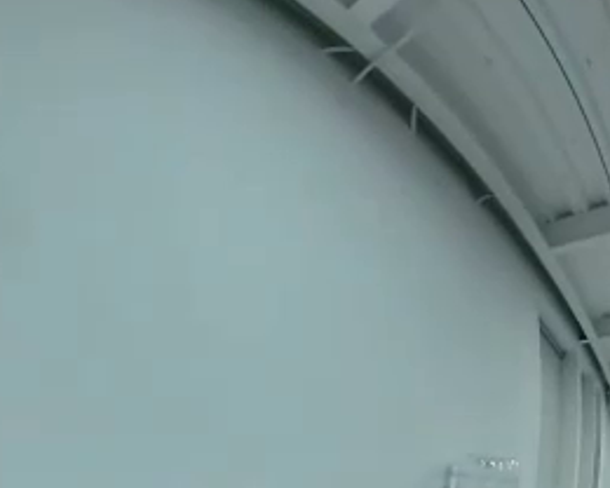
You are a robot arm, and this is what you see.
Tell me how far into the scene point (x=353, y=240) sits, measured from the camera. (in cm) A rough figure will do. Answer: 125 cm
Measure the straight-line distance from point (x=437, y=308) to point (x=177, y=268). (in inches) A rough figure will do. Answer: 45 in
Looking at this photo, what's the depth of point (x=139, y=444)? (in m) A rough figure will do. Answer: 0.58 m
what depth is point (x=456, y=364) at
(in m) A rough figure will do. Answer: 1.51 m
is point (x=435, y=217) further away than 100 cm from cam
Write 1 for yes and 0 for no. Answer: 1
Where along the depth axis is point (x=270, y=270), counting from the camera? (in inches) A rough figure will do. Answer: 38 in
